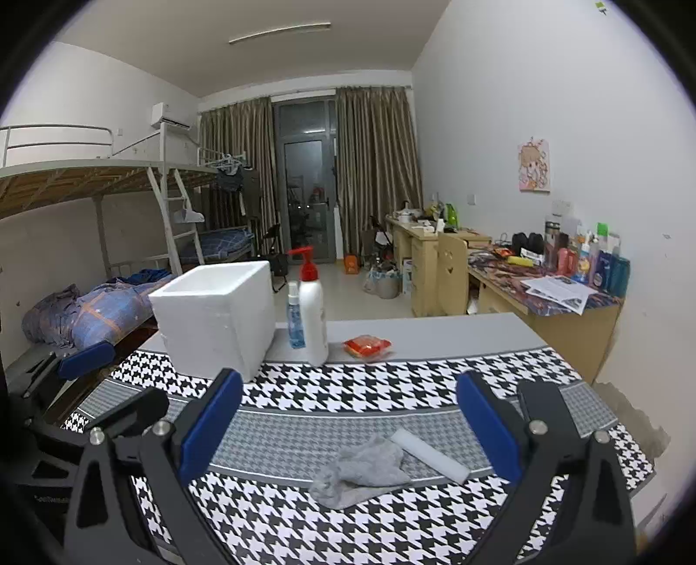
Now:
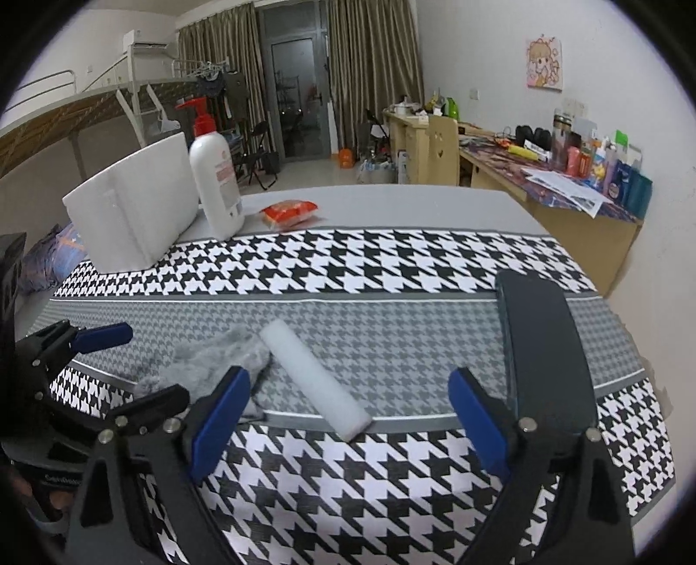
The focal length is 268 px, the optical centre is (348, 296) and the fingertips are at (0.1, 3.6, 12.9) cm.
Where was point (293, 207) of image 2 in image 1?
[375, 345]
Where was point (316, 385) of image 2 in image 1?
[438, 460]
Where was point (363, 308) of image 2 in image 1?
[445, 416]
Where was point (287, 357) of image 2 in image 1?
[414, 449]
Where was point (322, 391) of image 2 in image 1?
[442, 463]
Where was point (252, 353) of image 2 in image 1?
[394, 450]
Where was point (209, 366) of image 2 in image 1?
[371, 460]
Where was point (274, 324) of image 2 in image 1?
[399, 431]
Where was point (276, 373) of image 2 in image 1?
[408, 459]
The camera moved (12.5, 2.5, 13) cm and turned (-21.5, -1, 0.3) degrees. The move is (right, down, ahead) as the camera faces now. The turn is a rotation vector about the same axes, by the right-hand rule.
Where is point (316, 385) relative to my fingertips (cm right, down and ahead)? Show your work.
Same point in image 1: (438, 460)
Lens distortion: too large to triangulate
Depth by eye ≈ 16.0 cm
Right of the camera ≈ -2.0 cm
Down from the camera ≈ 5.6 cm
Offset = (right, down, depth) - fingertips = (-2.0, 5.6, 16.0) - (0.1, 3.6, 12.9) = (-2.1, 2.0, 3.1) cm
Between the fingers? no
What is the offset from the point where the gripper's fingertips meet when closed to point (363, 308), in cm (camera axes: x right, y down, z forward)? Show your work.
Same point in image 1: (445, 416)
Lens distortion: too large to triangulate
Depth by eye ≈ 22.1 cm
Right of the camera = (x - centre x) * depth / focal length = (363 - 348) * 22.1 / 268 = 1.2 cm
Down from the camera = (y - centre y) * depth / focal length = (308 - 296) * 22.1 / 268 = 1.0 cm
Offset = (right, down, depth) - fingertips = (1.2, 1.0, 22.1) - (0.1, 3.6, 12.9) = (1.1, -2.6, 9.2) cm
Between the fingers? no
